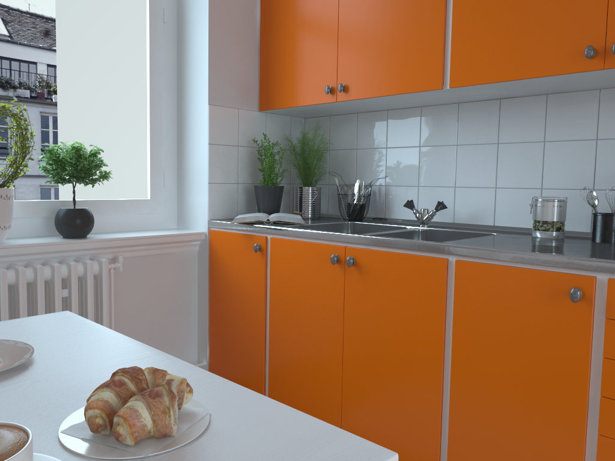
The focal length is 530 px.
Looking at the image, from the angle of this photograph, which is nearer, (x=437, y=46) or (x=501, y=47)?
(x=501, y=47)

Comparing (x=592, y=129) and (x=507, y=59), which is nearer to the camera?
(x=507, y=59)

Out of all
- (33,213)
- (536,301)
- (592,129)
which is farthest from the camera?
(33,213)

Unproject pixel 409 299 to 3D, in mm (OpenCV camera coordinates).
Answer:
(398, 253, 1799)

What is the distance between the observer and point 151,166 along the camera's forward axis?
8.56 feet

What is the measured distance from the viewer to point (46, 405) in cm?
66

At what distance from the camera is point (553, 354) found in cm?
148

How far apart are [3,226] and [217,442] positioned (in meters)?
1.72

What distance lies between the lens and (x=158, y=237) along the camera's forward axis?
241 cm

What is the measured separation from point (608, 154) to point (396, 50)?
0.89 meters

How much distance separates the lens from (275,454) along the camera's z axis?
21.8 inches

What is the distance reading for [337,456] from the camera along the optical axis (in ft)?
1.80

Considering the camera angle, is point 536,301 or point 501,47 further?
point 501,47

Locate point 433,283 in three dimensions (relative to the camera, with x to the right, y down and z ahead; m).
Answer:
(0.46, 0.19, 1.73)

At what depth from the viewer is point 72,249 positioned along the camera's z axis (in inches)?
84.2

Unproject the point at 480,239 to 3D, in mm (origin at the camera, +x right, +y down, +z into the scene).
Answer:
(659, 51, 1853)

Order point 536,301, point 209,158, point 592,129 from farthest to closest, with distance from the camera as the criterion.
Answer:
point 209,158
point 592,129
point 536,301

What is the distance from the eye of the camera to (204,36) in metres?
2.53

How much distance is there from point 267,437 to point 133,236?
6.10ft

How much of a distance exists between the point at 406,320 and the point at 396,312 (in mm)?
46

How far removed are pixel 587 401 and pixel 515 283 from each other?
14.0 inches

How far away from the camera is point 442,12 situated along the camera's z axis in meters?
2.00

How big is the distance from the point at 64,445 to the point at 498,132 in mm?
2107
